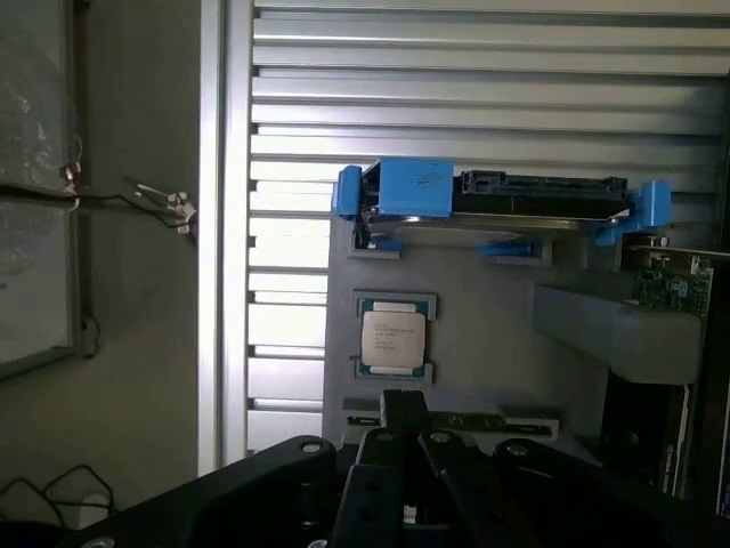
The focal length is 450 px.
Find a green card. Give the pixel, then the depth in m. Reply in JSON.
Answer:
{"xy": [673, 283], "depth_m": 0.254}

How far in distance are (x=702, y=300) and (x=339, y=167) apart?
0.232m

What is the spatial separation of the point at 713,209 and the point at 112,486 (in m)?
1.425

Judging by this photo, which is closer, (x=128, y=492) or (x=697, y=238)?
(x=697, y=238)

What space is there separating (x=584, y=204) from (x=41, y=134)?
1185 mm

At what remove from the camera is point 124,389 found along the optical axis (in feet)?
3.866

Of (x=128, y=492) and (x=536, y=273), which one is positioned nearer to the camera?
(x=536, y=273)

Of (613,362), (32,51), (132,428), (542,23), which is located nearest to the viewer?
(613,362)

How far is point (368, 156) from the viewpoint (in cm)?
31.8

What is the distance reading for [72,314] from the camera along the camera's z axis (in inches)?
42.81

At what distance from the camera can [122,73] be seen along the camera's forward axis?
1.103 meters

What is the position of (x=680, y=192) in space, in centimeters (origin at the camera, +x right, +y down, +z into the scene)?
(22.3, -6.1, 31.3)

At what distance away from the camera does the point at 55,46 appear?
1.027 metres

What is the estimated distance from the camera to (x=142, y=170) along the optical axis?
111.3 centimetres

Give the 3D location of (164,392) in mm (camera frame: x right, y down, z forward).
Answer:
(-522, 296, 1171)

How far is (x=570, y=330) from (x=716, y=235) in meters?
0.151

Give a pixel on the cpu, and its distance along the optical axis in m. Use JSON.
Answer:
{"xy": [394, 335], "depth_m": 0.304}

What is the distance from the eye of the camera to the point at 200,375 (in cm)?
32.8

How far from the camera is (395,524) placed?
73 millimetres
